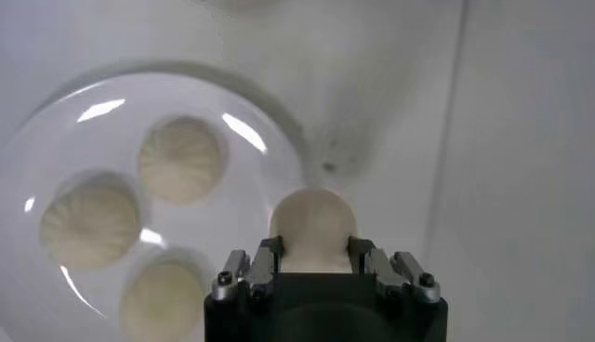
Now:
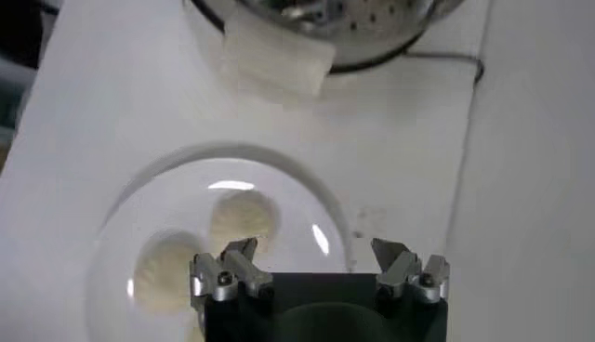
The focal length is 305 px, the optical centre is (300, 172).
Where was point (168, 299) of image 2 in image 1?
[87, 250]
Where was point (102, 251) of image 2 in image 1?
out of view
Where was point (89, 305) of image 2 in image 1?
out of view
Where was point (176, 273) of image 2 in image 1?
[95, 218]
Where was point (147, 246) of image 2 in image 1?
[60, 189]
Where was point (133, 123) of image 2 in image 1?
[23, 33]
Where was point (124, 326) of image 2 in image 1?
[40, 286]
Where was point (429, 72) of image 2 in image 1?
out of view
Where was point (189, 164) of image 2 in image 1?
[100, 83]
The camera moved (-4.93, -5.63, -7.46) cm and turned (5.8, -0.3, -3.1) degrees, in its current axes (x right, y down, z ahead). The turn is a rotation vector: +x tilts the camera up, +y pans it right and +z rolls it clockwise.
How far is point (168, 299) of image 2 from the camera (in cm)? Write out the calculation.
Same point in image 1: (87, 250)
Lens distortion: small
With the camera's turn undone = (87, 250) rotated by (-5.8, 0.3, 3.1) degrees = (78, 271)
Parallax in x = 78 - 168 = -90 px
Pixels from centre = 78 - 300 = -222 px
Depth = (focal length * move right - pixels from centre * move ahead) / parallax = (305 * (-4.93) - (-222) * (-7.46)) / (-90) = (-1503.65 - 1656.12) / (-90) = -3159.77 / (-90) = 35.1 cm
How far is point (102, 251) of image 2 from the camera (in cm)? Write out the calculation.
Same point in image 1: out of view, so can't triangulate
Depth by eye ~ 34.9 cm
